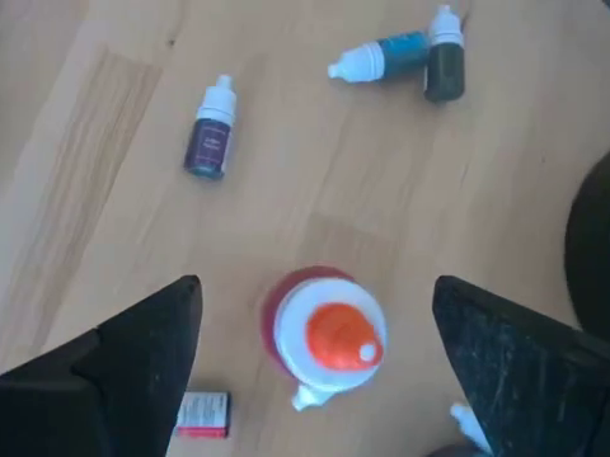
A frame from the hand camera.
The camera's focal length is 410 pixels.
Query: If you measured from the camera, would the spot at pixel 234,419 or the upright orange food coloring bottle near 325,333 be closer?
Result: Looking at the spot at pixel 234,419 and the upright orange food coloring bottle near 325,333, the camera sits closer to the upright orange food coloring bottle near 325,333.
Query: Work out which of the spot at pixel 149,178 and the spot at pixel 188,306 is closer to the camera.
Result: Between the spot at pixel 149,178 and the spot at pixel 188,306, the one that comes first in depth is the spot at pixel 188,306.
Query: What is the distance between the camera and the spot at pixel 176,319? No need to be exact.
Result: The spot at pixel 176,319 appears at a camera distance of 9cm.
Query: Measure the straight-line distance from the spot at pixel 73,213 to the upright orange food coloring bottle near 325,333. No need to be exact.
Result: As the crow flies, the spot at pixel 73,213 to the upright orange food coloring bottle near 325,333 is 15cm.
Query: Relative to the camera, is the spot at pixel 536,239 farther off than the spot at pixel 73,213? True or false?
Result: true
Query: Calculate the distance from the spot at pixel 226,199 to the spot at pixel 234,419. No need to be exact.
Result: The estimated distance from the spot at pixel 234,419 to the spot at pixel 226,199 is 10cm.
